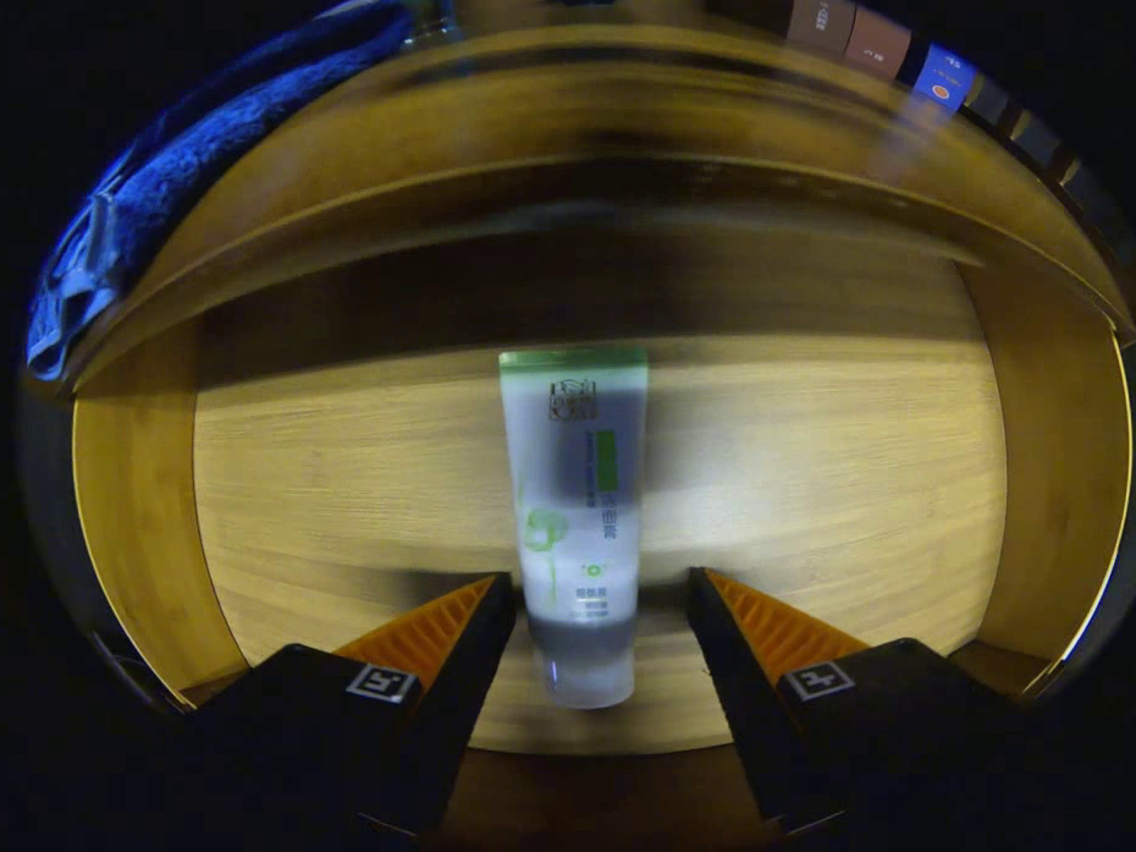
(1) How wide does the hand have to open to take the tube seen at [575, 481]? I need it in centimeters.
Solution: It measures about 3.8 centimeters.
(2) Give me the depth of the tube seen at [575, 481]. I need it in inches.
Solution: Somewhere near 4.4 inches.
